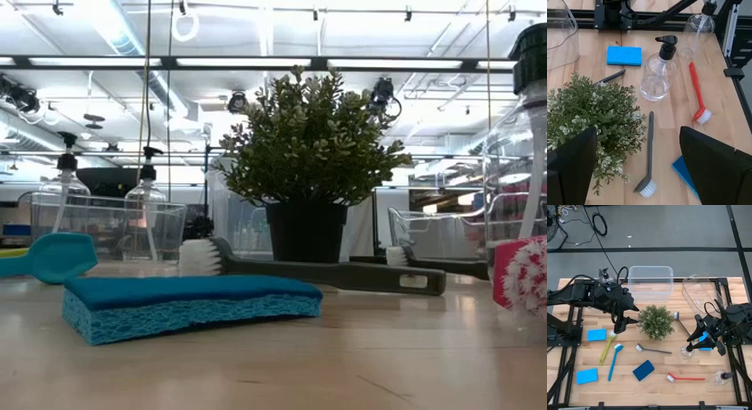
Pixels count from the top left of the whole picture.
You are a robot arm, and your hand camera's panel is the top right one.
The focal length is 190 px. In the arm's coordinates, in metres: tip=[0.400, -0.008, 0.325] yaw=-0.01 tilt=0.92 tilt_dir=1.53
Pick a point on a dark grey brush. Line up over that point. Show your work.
Dark grey brush: pixel (649, 154)
Where the gripper would land: (622, 197)
Error right in the image ≈ 0.063 m
Error up in the image ≈ 0.092 m
Image right, in the arm's axes = (cos(yaw), sin(yaw)) = (cos(-0.01), sin(-0.01)) = (1.000, -0.010)
Image up, in the arm's axes = (-sin(yaw), cos(yaw)) = (0.010, 1.000)
Move = error right × image right + error up × image up = 0.063 × (1.000, -0.010) + 0.092 × (0.010, 1.000) = (0.064, 0.091) m
Target = tip + move = (0.400, -0.008) + (0.064, 0.091) = (0.464, 0.083) m
Length of the move = √(0.064² + 0.091²) = 0.111 m
Lined up before the move (within 0.02 m)? 0.111 ≥ 0.02, so no
